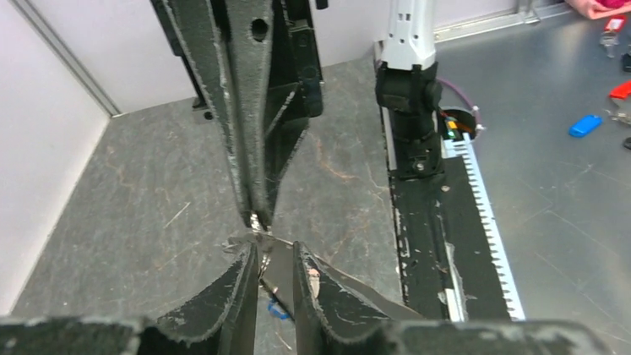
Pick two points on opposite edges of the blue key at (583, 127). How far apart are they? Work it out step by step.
Physical span ≈ 4.9 cm
Edges: (571, 135), (599, 117)
Apparent span = sqrt((599 - 571)^2 + (135 - 117)^2) = 33 px
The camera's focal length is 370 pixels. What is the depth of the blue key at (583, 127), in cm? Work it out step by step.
Depth = focal length * physical span / apparent span = 370 * 4.9 / 33 = 54.9 cm
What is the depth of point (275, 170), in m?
0.174
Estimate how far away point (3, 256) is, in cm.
71.1
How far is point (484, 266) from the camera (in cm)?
46.1
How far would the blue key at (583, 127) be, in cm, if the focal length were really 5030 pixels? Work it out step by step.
Depth = focal length * physical span / apparent span = 5030 * 4.9 / 33 = 746.9 cm
